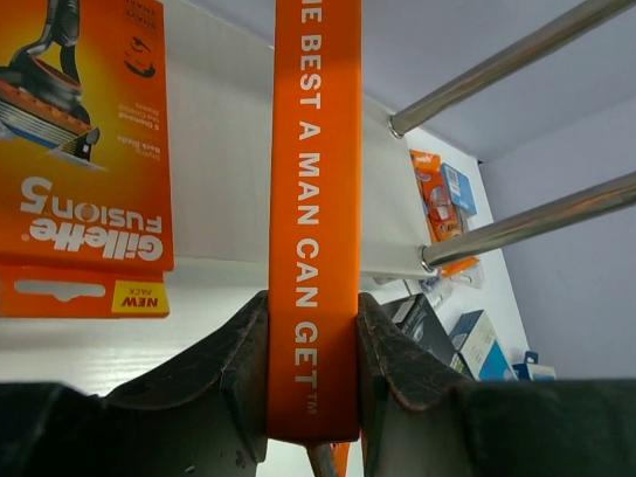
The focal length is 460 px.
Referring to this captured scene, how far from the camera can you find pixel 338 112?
122mm

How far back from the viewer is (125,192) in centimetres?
22.8

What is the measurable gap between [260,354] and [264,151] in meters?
0.255

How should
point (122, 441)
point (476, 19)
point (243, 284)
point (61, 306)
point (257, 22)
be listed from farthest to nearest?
point (476, 19) → point (257, 22) → point (243, 284) → point (61, 306) → point (122, 441)

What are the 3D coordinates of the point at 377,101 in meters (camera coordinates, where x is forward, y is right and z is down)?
(0.647, 0.084, -0.194)

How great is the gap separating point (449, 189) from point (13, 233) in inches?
23.30

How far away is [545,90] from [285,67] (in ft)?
2.256

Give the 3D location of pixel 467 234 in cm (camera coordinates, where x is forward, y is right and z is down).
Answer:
(44.1, 14.5, -0.4)

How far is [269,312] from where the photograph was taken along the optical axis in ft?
0.401

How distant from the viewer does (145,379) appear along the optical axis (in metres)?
0.079

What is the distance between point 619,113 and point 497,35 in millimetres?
351

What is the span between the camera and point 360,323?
0.365 ft

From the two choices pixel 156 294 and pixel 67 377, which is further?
pixel 67 377

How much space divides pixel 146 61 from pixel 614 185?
0.352 metres

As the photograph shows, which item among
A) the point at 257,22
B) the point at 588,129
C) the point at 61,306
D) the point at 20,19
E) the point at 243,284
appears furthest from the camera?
the point at 588,129

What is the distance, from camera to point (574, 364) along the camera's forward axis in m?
0.757

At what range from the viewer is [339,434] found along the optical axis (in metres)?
0.109

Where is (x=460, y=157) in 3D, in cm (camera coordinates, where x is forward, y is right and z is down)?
(81.6, 25.6, -14.6)

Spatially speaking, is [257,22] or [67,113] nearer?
[67,113]

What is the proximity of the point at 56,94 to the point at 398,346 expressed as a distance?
207mm

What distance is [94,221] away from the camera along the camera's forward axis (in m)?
0.212

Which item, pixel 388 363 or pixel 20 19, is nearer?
pixel 388 363

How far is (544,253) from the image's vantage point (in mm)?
814
